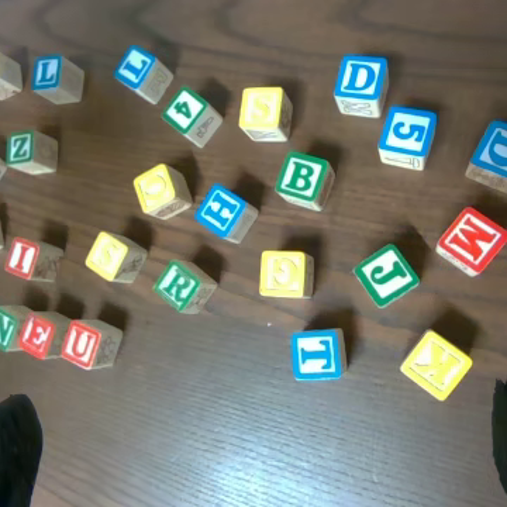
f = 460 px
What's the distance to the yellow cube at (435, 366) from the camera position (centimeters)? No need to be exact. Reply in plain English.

The estimated depth of the yellow cube at (435, 366) from the camera is 27 centimetres.

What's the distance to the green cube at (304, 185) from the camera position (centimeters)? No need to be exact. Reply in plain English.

The estimated depth of the green cube at (304, 185) from the camera is 31 centimetres.

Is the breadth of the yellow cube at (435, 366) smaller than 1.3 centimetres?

no

